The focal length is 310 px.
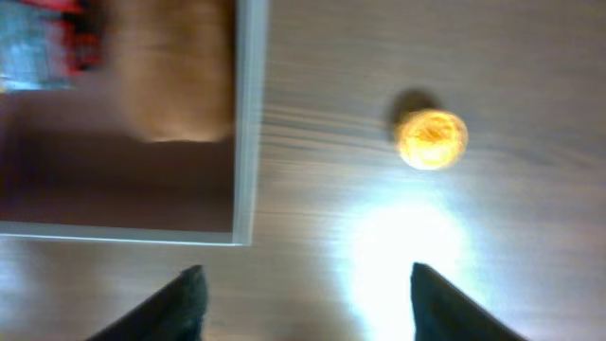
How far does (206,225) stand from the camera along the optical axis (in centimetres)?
22.5

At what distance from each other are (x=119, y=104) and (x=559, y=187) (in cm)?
43.3

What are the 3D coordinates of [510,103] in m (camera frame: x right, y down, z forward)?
(0.196, -0.061, 0.284)

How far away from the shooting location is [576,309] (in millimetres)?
381

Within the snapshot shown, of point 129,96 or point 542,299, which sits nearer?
point 129,96

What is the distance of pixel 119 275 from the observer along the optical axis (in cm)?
31.4

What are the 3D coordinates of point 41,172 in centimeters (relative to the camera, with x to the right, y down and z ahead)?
(-22.9, 0.3, 26.9)

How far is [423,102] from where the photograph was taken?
277 millimetres

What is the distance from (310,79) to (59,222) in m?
0.21

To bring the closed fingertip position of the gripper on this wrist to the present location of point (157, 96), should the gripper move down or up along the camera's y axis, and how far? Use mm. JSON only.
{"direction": "up", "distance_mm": 77}

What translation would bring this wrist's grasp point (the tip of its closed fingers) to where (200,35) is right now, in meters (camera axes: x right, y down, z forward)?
(-0.057, -0.111, 0.079)

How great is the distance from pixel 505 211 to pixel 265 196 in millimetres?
253

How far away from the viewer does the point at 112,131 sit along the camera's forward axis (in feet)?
0.86

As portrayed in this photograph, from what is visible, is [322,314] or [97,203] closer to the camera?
[97,203]

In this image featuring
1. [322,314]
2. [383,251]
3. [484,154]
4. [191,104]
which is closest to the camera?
[191,104]

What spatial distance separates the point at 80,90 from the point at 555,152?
0.44 meters

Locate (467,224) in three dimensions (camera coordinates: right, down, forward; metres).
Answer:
(0.178, 0.059, 0.325)

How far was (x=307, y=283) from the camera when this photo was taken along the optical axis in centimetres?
33.6

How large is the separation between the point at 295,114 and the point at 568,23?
9.78 inches

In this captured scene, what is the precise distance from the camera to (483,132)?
291 millimetres

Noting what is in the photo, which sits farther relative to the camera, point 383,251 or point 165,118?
point 383,251

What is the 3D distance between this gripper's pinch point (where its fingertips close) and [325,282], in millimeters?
260

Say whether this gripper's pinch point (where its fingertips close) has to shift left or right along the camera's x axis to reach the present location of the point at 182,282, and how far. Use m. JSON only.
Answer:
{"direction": "left", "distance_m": 0.030}

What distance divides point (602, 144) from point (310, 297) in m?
0.34

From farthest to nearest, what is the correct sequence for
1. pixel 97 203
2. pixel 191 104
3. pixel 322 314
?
pixel 322 314 → pixel 97 203 → pixel 191 104

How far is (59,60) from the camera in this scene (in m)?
0.20

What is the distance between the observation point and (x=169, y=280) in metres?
0.32
